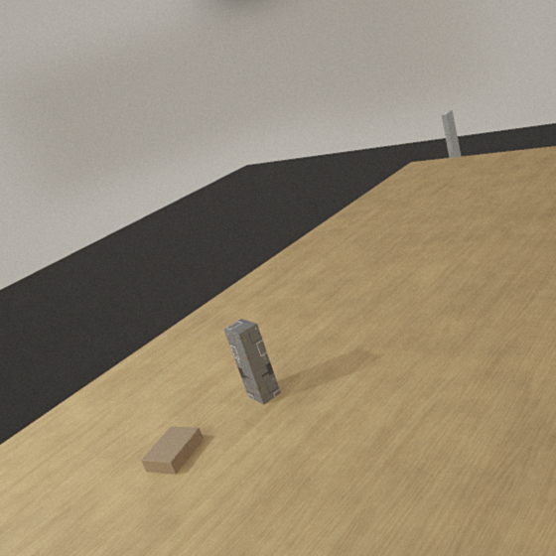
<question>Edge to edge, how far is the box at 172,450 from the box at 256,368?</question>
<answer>Around 0.089 meters</answer>
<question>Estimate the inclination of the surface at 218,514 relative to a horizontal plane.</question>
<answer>Around 0°</answer>
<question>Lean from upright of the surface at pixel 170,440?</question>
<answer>Around 90°</answer>
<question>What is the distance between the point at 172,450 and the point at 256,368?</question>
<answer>Around 0.146 meters</answer>
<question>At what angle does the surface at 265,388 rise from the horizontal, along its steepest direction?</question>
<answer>Around 90°</answer>
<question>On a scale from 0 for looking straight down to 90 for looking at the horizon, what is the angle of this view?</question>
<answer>Around 70°</answer>
